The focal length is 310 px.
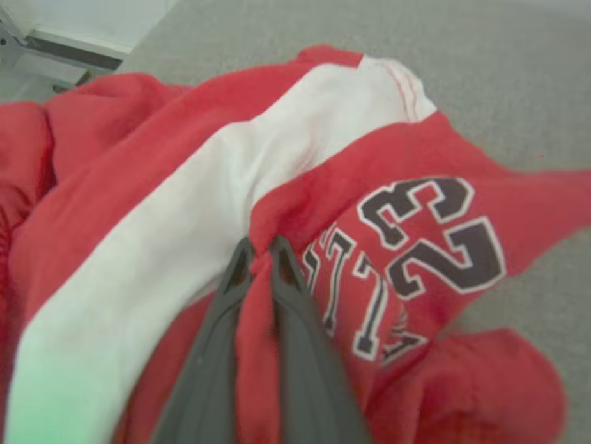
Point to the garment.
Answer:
(155, 204)

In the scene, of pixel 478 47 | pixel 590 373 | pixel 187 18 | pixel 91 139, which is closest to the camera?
pixel 590 373

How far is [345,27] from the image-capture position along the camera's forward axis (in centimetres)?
20.9

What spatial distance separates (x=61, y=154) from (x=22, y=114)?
37 millimetres

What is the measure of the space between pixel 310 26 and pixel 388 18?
0.052 m

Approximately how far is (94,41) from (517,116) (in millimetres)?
614

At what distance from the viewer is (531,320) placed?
0.114 metres

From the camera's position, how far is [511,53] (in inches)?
7.58

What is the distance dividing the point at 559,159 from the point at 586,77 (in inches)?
2.96

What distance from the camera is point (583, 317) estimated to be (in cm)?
11.5

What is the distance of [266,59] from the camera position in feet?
0.620

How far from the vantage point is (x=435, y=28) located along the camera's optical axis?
0.681 feet

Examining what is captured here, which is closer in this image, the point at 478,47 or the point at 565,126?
the point at 565,126

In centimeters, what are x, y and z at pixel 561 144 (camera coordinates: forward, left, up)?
(15.4, -12.2, 3.5)

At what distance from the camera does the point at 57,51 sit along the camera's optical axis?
0.537 m

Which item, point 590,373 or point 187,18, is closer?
point 590,373

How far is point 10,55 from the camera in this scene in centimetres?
53.1

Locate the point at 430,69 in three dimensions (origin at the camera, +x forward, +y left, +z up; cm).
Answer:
(18.2, -7.4, 8.4)
